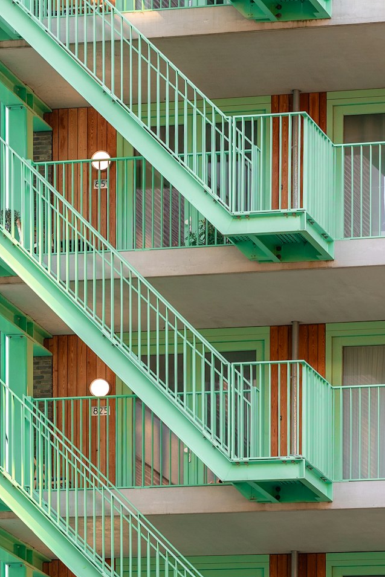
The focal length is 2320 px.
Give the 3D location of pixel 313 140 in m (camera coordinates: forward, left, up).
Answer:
(28.01, -1.47, 1.79)

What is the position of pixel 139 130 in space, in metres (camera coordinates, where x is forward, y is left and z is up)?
(27.50, 0.63, 1.88)

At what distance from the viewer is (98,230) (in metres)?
29.9

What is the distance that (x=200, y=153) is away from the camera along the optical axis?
2765 centimetres

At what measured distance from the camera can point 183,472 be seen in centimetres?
2888

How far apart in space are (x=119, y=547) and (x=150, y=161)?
16.5ft

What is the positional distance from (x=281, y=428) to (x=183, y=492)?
158 centimetres

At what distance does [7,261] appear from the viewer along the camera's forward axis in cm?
2762

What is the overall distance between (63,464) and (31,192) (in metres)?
3.49

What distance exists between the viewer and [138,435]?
29609 mm

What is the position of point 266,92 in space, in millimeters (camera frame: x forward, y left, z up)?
(30066, -963, 2544)

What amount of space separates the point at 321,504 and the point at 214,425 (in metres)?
1.83

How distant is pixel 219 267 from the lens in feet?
92.5

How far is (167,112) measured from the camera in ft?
88.1

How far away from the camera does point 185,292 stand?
94.6 feet

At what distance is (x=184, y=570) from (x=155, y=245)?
423 cm

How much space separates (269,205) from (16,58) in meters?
4.01

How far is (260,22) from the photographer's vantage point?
1112 inches
